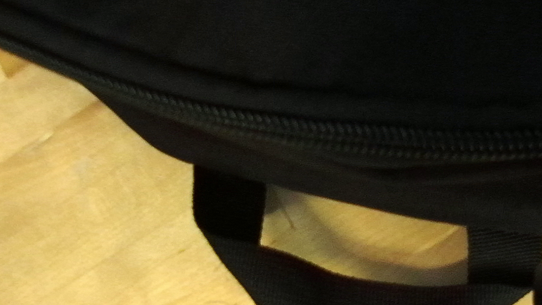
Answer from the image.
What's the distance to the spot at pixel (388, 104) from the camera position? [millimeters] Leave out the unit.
139
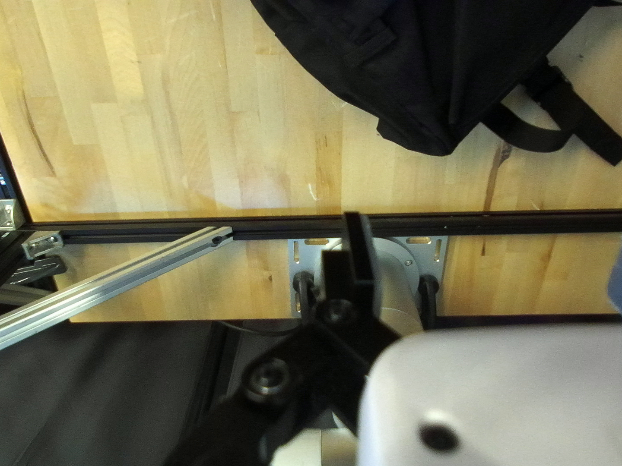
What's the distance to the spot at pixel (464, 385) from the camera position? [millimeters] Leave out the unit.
78
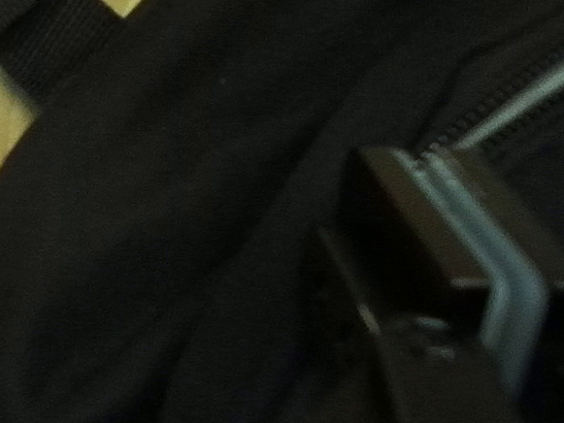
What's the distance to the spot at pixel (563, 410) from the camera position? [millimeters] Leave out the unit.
137
